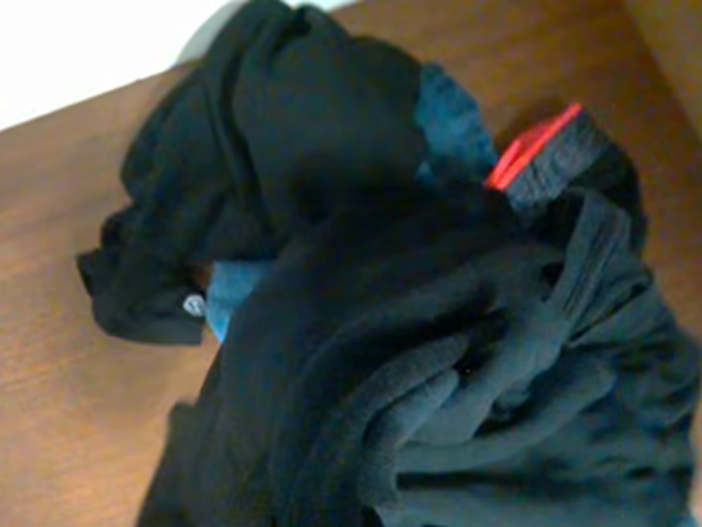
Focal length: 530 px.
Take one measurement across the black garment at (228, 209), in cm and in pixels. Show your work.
Real span ≈ 30.7 cm
Edges: (122, 337), (370, 41)
Apparent span = √((370 − 122)² + (337 − 41)²) = 386 px
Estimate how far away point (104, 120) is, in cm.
49.5
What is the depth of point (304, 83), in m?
0.358
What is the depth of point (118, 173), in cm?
48.4
